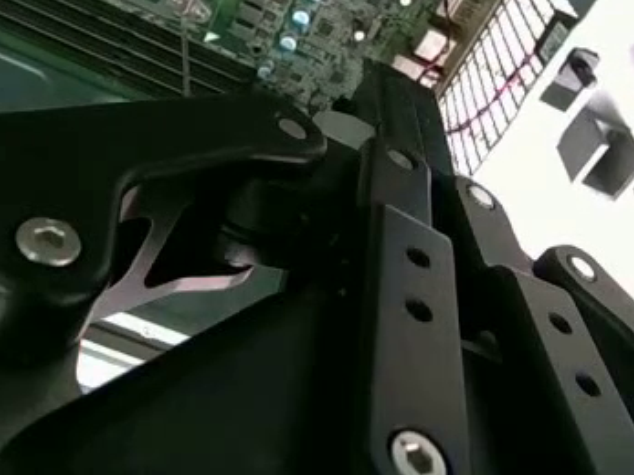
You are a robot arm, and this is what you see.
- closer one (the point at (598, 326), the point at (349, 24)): The point at (598, 326).
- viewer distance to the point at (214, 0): 34.2 cm.
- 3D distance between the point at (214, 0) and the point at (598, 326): 27.9 cm.
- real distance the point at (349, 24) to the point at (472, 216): 24.7 cm.
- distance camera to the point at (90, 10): 34.8 cm.
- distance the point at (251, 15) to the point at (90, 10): 8.0 cm.
